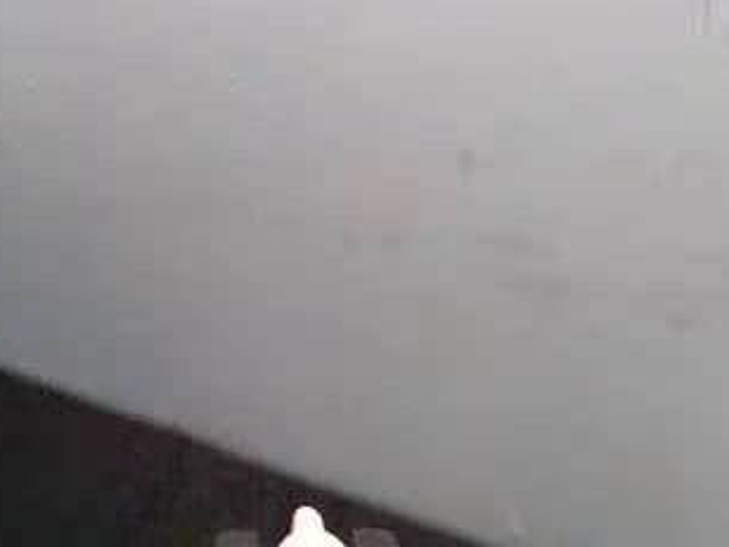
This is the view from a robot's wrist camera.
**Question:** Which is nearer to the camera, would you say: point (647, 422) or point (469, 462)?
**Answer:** Point (647, 422).

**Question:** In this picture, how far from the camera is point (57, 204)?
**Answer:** About 0.649 m.

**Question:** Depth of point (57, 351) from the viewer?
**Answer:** About 0.721 m.

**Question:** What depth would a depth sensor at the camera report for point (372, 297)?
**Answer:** About 0.513 m.

